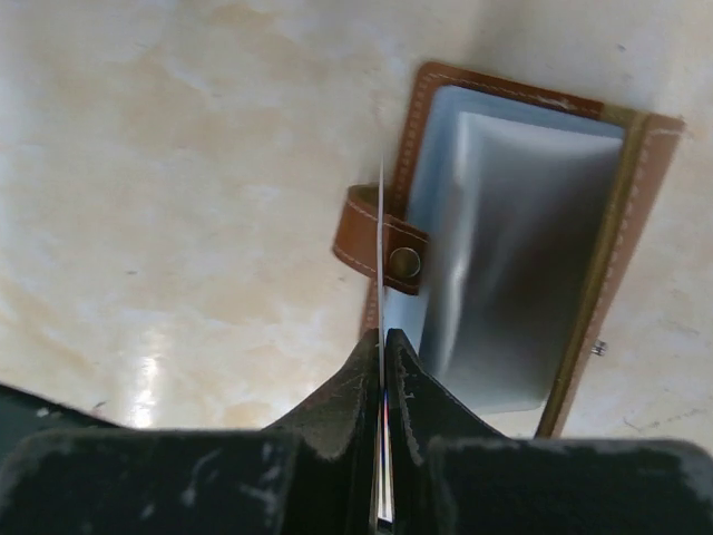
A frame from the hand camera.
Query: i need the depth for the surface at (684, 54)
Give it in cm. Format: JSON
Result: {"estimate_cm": 13}
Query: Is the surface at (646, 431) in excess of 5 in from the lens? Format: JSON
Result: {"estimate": true}
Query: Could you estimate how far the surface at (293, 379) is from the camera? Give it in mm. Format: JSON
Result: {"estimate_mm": 200}
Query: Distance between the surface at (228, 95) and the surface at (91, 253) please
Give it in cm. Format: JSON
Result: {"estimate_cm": 9}
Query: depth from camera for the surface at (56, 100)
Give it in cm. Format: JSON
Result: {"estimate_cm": 17}
